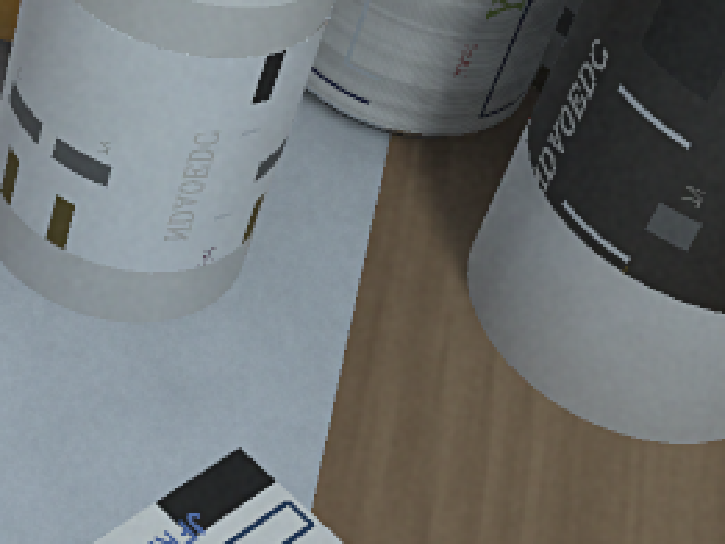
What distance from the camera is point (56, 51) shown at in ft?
1.240

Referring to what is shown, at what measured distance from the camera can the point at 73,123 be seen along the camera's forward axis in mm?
384

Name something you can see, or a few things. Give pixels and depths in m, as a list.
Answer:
- bottle (170, 18): 0.362 m

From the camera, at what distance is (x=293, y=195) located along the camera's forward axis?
1.500 feet

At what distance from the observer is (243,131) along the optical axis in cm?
38.7
